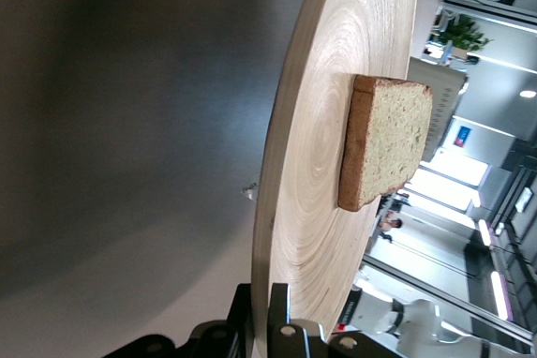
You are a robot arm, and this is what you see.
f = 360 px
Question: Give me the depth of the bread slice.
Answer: 23.7 centimeters

